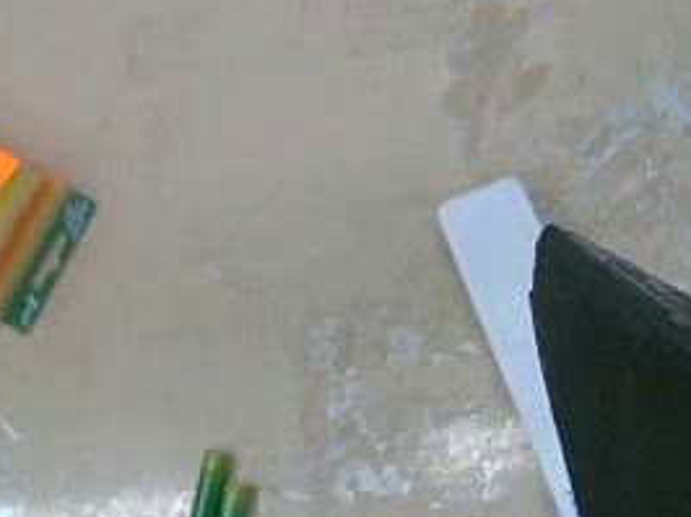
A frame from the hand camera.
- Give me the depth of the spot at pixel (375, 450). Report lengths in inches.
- 16.0 inches
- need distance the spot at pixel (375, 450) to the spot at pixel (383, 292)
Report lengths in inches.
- 2.4 inches
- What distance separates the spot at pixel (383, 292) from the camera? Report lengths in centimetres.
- 42.3 centimetres
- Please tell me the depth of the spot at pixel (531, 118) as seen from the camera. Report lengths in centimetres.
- 42.7 centimetres
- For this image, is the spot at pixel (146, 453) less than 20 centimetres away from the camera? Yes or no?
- No
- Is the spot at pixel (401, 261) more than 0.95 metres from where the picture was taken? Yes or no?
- No
